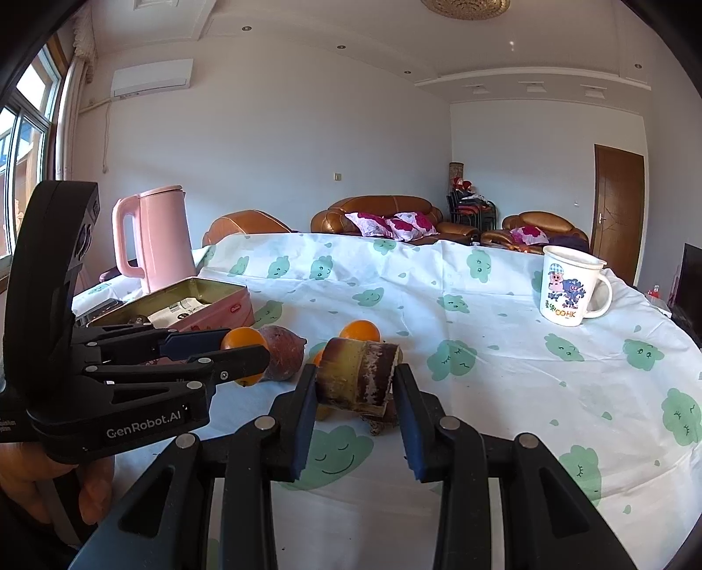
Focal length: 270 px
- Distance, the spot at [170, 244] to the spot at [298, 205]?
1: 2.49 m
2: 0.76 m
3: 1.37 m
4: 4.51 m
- 1
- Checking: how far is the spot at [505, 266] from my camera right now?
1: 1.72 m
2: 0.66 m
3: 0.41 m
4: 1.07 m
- 3
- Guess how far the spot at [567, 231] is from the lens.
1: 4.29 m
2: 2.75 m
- 2
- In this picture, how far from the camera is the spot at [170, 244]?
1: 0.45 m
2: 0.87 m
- 1
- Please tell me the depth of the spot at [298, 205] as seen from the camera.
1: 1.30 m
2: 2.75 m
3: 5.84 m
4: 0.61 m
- 2
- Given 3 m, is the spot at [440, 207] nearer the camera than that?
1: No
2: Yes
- 1
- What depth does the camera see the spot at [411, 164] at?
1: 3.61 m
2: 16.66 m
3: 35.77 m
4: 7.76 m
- 1
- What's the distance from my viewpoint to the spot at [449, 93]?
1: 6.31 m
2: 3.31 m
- 2
